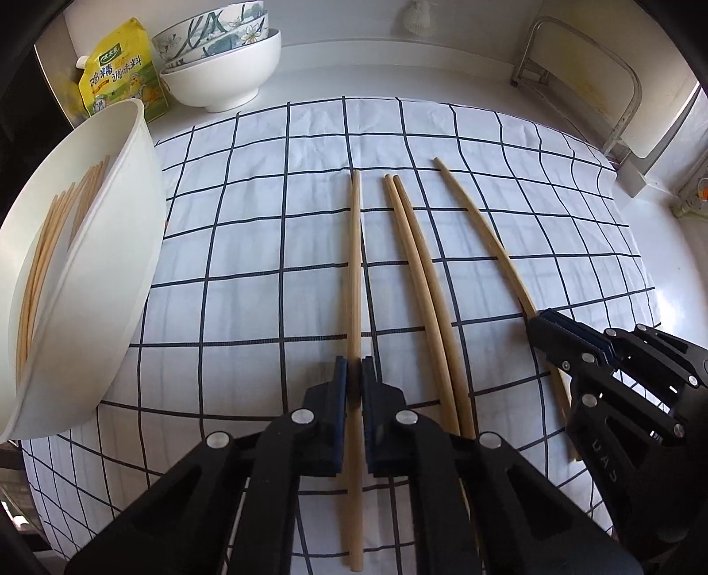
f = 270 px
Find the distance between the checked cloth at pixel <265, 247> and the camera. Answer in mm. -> 152
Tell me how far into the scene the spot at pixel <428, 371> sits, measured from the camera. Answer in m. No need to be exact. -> 0.13
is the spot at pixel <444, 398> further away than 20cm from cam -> Nope.
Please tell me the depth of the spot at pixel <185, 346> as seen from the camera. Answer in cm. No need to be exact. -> 13
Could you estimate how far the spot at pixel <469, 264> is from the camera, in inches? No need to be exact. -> 6
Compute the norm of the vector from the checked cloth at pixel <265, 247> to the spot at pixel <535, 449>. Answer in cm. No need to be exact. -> 20
